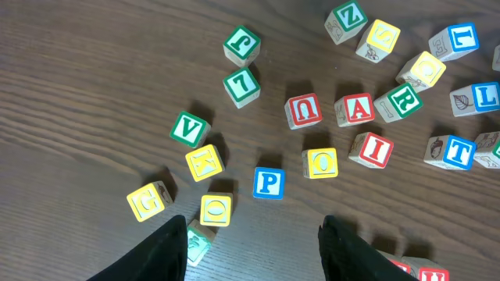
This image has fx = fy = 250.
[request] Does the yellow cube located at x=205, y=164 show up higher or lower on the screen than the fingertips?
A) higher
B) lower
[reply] A)
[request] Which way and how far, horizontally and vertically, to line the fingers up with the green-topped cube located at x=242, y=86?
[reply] 0.4 inches to the left; 0.3 inches up
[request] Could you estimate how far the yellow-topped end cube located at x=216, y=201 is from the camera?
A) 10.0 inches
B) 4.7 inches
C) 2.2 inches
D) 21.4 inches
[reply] A)
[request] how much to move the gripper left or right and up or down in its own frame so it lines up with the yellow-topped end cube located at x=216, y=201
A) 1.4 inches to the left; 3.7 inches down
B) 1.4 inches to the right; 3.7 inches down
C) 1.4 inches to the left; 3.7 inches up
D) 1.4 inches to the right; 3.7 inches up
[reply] A)
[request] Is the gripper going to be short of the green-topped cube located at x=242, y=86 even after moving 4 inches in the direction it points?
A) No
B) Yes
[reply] B)
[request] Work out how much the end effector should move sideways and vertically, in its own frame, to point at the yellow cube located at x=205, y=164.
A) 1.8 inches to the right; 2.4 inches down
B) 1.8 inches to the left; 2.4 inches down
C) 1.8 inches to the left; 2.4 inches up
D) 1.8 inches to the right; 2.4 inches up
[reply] B)
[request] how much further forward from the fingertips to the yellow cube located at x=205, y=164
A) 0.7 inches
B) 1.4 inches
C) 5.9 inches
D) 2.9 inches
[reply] C)
